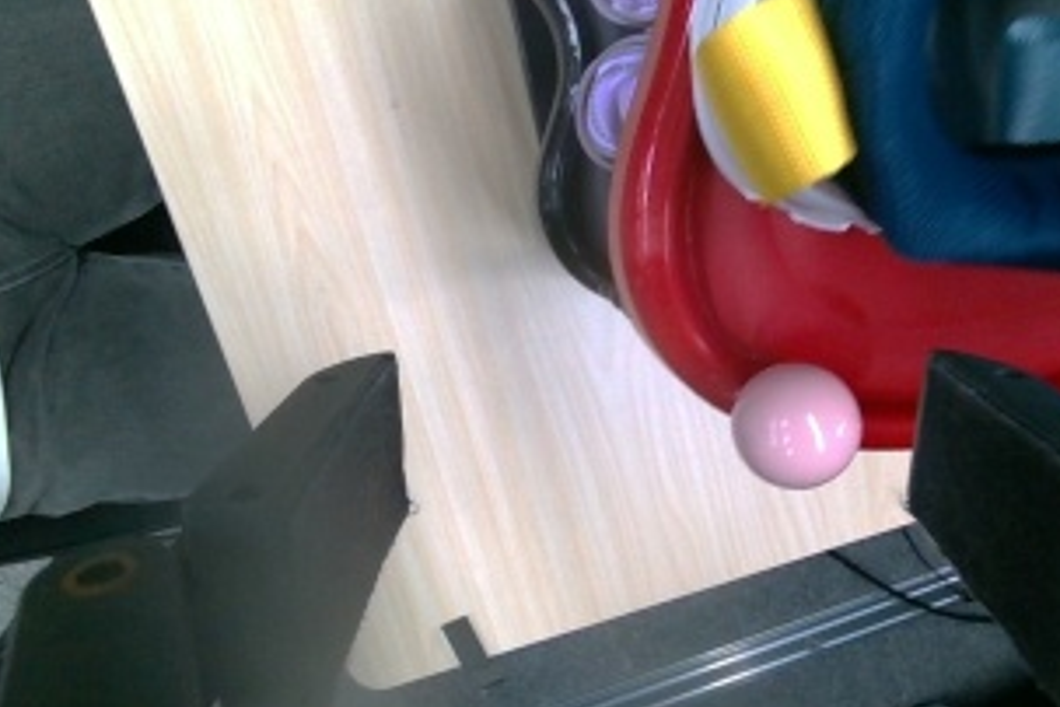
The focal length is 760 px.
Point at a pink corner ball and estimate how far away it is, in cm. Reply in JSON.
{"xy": [795, 425], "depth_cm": 17.8}
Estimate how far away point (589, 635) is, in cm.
127.7
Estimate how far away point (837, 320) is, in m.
0.204
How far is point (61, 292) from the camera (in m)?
0.567
